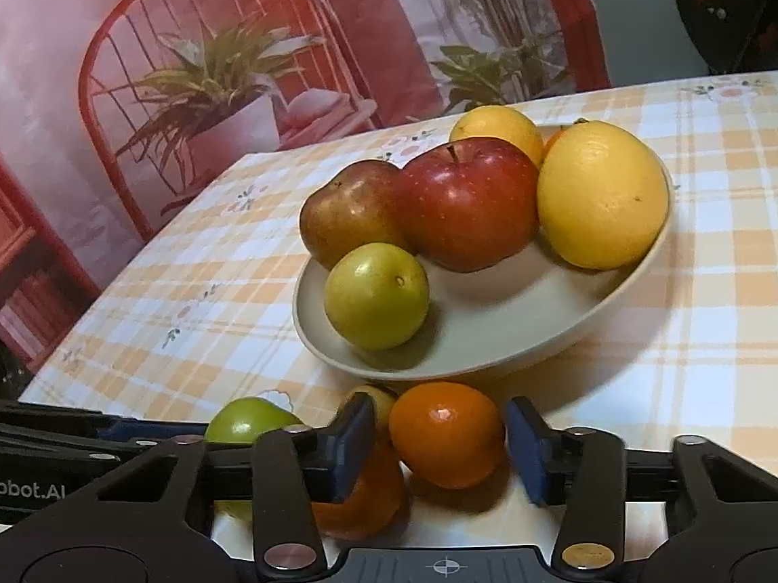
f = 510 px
Is the green apple seen at <375, 291> more than 10 centimetres in width?

No

Checking: how far is the bowl from my camera right now? Give it in cm. Answer in a sentence.

Measured from the camera, the bowl is 22.0 centimetres away.

